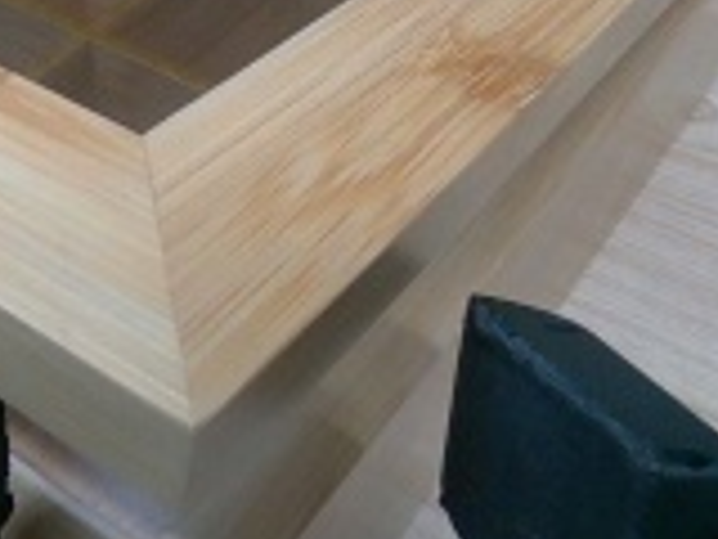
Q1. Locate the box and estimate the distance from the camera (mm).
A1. (262, 154), 88 millimeters

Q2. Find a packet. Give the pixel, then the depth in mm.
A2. not in frame

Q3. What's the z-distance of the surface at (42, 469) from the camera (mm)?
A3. approx. 86 millimeters

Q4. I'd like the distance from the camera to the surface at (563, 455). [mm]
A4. approx. 85 millimeters

